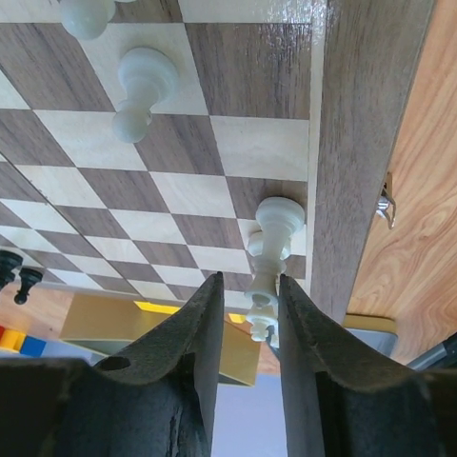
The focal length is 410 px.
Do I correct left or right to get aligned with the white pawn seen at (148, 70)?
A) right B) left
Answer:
B
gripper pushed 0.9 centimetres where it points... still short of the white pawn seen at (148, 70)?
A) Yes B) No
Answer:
A
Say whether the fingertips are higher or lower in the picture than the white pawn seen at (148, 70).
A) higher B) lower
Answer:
B
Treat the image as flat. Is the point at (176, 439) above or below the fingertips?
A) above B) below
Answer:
B
